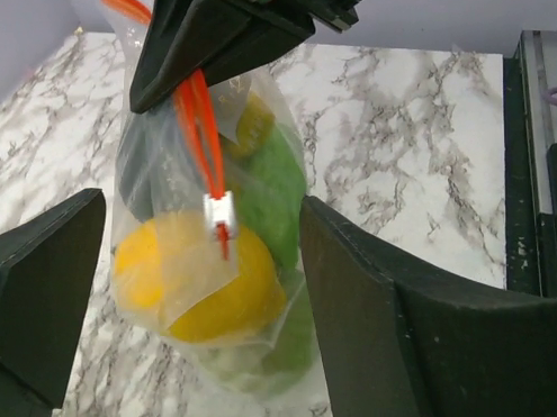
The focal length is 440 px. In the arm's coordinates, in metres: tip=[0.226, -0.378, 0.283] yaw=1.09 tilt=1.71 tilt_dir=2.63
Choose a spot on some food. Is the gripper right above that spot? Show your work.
Food: at (240, 309)
Spot straight below the gripper: (235, 310)
Offset right in the image: about 0.001 m
Offset up in the image: about 0.002 m
Image right, in the arm's axes = (cos(yaw), sin(yaw)) = (cos(1.09), sin(1.09)) = (0.462, 0.887)
Image up, in the arm's axes = (-sin(yaw), cos(yaw)) = (-0.887, 0.462)
Move = offset right * image right + offset up * image up = 0.001 * (0.462, 0.887) + 0.002 * (-0.887, 0.462) = (-0.001, 0.002) m
New position = tip + move = (0.226, -0.378) + (-0.001, 0.002) = (0.225, -0.376) m
Length of the move = sqrt((-0.001)^2 + 0.002^2) = 0.002 m
Lined up (within 0.02 m)? 0.002 < 0.02, so yes
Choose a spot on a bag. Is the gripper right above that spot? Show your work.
Bag: at (207, 273)
Spot straight below the gripper: (235, 310)
Offset right in the image: about -0.009 m
Offset up in the image: about 0.006 m
Image right, in the arm's axes = (cos(yaw), sin(yaw)) = (cos(1.09), sin(1.09)) = (0.462, 0.887)
Image up, in the arm's axes = (-sin(yaw), cos(yaw)) = (-0.887, 0.462)
Move = offset right * image right + offset up * image up = -0.009 * (0.462, 0.887) + 0.006 * (-0.887, 0.462) = (-0.009, -0.005) m
New position = tip + move = (0.226, -0.378) + (-0.009, -0.005) = (0.217, -0.383) m
Length of the move = sqrt((-0.009)^2 + (-0.005)^2) = 0.010 m
Lined up (within 0.02 m)? 0.010 < 0.02, so yes
